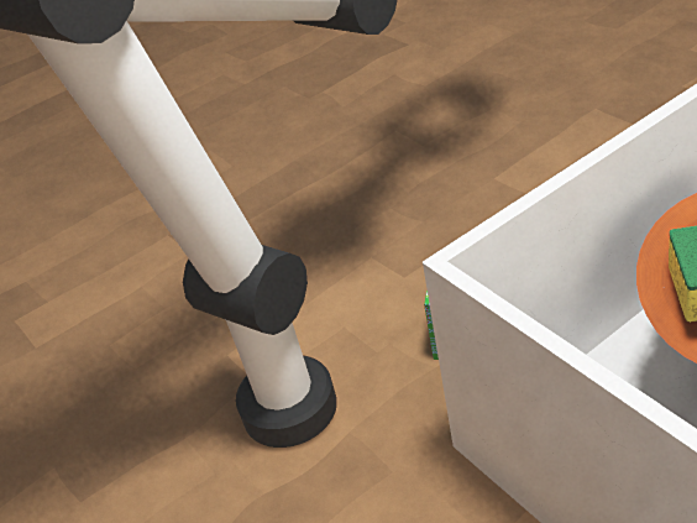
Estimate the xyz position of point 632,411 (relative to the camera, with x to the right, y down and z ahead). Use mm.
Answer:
(168, 89, 510)

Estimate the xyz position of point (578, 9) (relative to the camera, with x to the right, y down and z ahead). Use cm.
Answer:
(36.5, -40.0, 137.2)

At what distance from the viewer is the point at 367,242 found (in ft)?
3.35

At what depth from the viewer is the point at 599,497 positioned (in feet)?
1.97

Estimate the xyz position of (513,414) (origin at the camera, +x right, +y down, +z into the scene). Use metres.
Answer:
(0.123, 0.114, 0.646)

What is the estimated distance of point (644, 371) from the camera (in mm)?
799

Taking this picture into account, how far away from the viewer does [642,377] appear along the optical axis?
794mm

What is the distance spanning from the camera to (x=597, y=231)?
2.435ft

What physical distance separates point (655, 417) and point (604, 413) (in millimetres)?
43

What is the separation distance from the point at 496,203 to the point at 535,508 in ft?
1.41

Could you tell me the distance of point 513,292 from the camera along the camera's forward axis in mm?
707

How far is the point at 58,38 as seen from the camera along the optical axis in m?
0.51

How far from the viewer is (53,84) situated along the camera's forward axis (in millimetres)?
1473

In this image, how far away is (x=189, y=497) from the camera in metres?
0.80

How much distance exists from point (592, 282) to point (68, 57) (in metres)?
0.47

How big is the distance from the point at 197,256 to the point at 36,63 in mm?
1017
